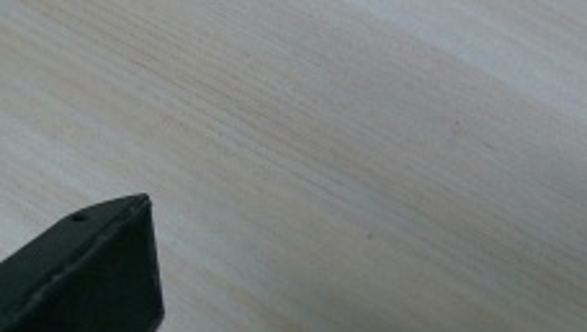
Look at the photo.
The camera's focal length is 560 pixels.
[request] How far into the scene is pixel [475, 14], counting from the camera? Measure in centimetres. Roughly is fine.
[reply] 15 cm.
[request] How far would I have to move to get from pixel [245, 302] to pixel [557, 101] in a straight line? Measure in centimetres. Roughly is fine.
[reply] Around 10 cm.
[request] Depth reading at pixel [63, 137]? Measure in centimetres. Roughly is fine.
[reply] Its depth is about 16 cm.
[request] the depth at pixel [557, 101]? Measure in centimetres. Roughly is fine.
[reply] I'd estimate 14 cm.
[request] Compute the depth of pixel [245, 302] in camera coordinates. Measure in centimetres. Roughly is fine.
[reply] I'd estimate 14 cm.
